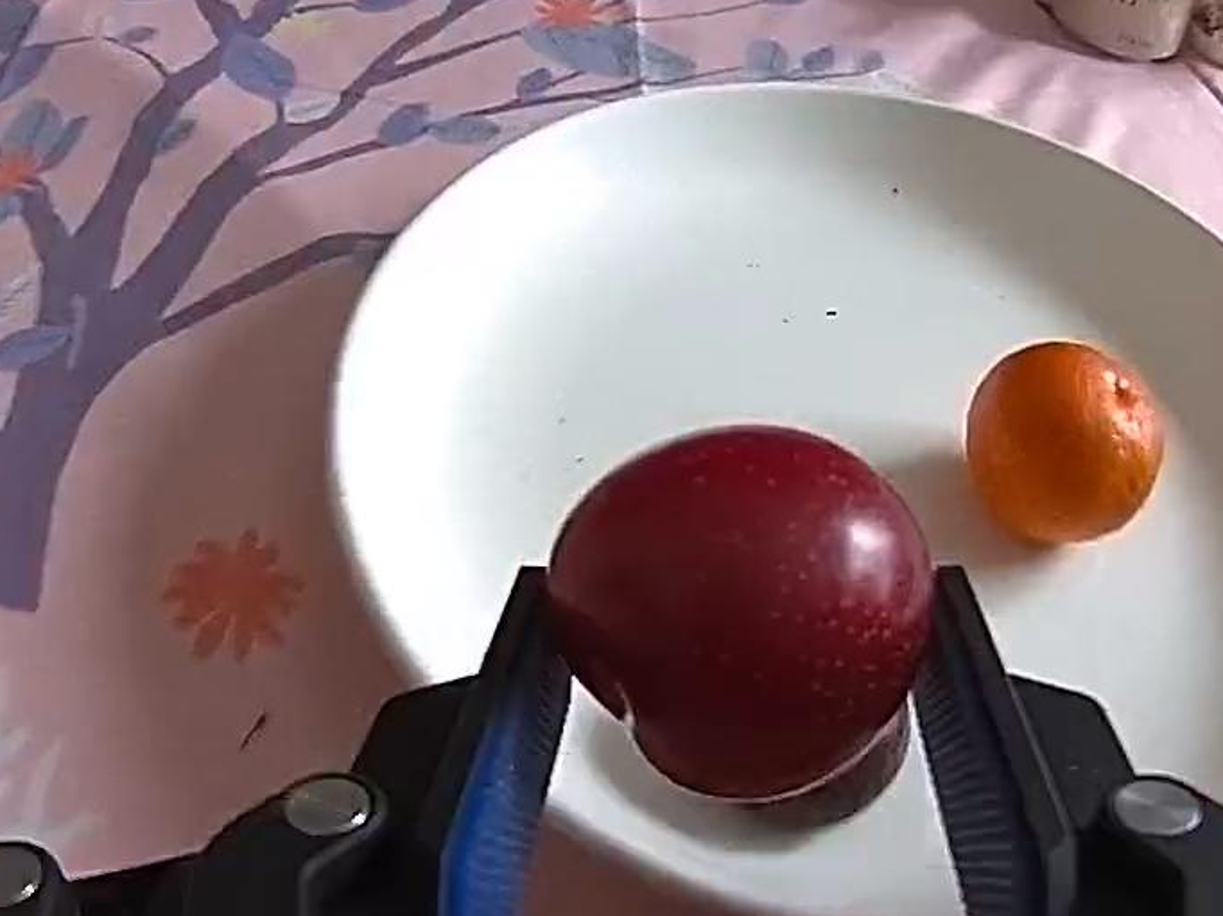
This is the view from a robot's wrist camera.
Q: To slide the orange at pixel (1057,431) away from the red fruit at pixel (737,585), which way should I push it, left or right, from the camera's view?
A: right
Q: Of the statements the red fruit at pixel (737,585) is nearer or the orange at pixel (1057,431) is nearer, regarding closeness to the lens, which one is an error?
A: the orange is nearer
Q: Viewing this image upside down (turned, not mirrored), which side of the orange at pixel (1057,431) is the red fruit at pixel (737,585) on, right or left?
A: right
Q: Would taping a card over the right half of the image leave the white plate at pixel (827,260) mostly uncovered?
A: no
Q: If the true camera distance of the orange at pixel (1057,431) were mistakenly recorded as the distance of the red fruit at pixel (737,585), would the recorded value for the red fruit at pixel (737,585) be too low or too high?
A: too high
